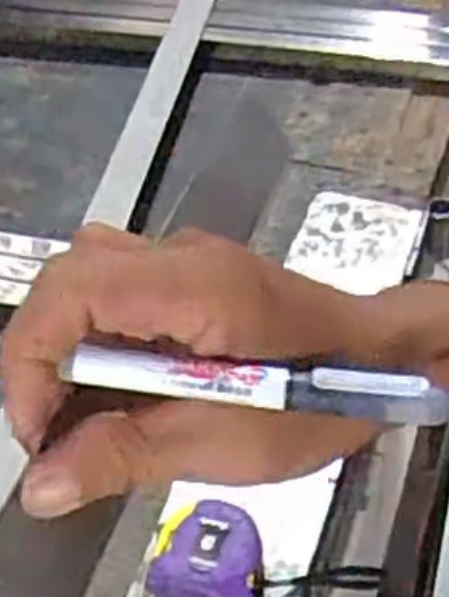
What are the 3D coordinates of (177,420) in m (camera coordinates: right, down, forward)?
(-0.014, 0.036, 0.308)

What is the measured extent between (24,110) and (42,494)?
835mm

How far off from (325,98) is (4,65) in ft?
1.244

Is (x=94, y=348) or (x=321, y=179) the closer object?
(x=94, y=348)

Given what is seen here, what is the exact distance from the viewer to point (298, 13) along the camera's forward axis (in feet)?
3.572

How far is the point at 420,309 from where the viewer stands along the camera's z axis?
346 mm

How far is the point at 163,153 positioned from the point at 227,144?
6.7cm

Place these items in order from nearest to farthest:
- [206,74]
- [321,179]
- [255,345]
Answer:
[255,345], [321,179], [206,74]

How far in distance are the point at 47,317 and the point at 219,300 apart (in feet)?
0.163

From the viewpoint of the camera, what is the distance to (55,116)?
1.076 meters

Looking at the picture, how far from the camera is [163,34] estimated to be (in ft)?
3.618

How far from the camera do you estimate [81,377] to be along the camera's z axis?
305mm

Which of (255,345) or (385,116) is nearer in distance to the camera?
(255,345)

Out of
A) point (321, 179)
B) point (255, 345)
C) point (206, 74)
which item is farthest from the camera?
point (206, 74)

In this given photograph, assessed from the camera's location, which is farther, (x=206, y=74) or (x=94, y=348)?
(x=206, y=74)

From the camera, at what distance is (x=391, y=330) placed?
334 millimetres

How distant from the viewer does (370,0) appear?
3.659 feet

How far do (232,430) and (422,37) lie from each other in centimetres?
81.8

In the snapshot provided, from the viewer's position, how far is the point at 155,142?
3.295 feet

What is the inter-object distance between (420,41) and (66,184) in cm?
39.0

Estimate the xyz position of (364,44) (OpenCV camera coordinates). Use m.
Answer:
(0.146, -0.265, 1.044)

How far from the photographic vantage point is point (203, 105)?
1.057m

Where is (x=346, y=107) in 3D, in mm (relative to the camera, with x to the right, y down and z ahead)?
(126, -196, 1033)
